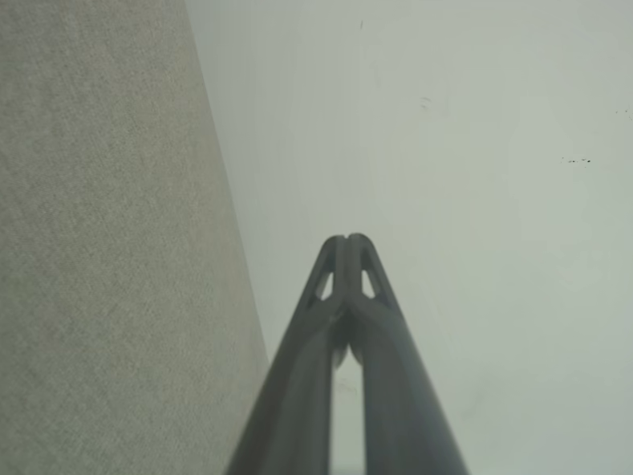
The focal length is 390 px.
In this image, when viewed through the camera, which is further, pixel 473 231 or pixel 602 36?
pixel 473 231

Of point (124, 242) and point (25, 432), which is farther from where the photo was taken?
point (124, 242)

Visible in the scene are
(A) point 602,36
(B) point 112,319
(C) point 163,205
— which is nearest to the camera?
(B) point 112,319

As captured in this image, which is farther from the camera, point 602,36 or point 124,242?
point 602,36

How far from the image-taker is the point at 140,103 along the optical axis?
0.835 ft

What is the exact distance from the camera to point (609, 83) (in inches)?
19.91

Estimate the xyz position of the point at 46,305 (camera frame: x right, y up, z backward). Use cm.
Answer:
(-11.9, -3.0, -18.6)

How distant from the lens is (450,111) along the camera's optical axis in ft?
1.816

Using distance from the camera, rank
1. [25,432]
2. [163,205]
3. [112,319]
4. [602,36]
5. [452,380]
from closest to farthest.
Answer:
[25,432] < [112,319] < [163,205] < [602,36] < [452,380]

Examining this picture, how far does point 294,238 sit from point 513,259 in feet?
1.333

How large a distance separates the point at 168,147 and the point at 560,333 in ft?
2.619

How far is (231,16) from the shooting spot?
508 mm

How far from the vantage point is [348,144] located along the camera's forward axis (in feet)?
1.955

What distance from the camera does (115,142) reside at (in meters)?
0.229

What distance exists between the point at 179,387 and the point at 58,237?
0.528ft

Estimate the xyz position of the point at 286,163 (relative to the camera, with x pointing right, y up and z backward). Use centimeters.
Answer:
(-4.7, 11.7, -62.4)

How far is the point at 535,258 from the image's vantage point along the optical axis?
2.270 ft

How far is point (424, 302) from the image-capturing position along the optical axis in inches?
30.58

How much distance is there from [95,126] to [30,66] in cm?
4.4

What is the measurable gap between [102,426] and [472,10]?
0.564m

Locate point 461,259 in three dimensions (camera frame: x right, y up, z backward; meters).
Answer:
(0.268, -0.041, -0.708)

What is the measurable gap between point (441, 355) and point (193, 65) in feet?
2.529

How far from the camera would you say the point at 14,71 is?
0.539 ft
